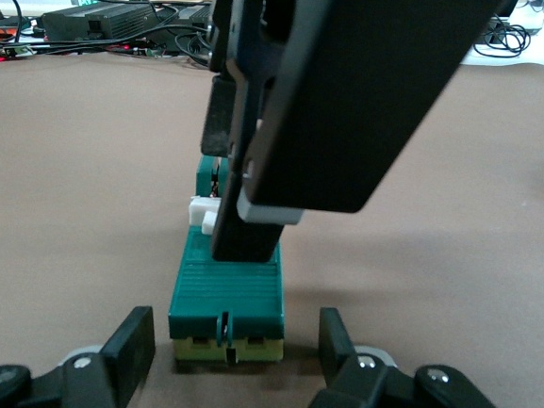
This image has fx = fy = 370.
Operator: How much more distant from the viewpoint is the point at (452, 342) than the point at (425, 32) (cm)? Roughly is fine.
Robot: I'd say 8 centimetres.
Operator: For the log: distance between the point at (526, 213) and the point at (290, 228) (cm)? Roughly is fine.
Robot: Just about 16 centimetres.
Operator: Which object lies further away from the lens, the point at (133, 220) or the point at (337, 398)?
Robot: I'd go with the point at (133, 220).
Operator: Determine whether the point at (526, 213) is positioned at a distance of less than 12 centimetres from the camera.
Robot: no
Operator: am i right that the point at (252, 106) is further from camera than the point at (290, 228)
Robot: no
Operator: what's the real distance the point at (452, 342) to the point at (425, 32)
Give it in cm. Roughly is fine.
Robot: Close to 13 centimetres.
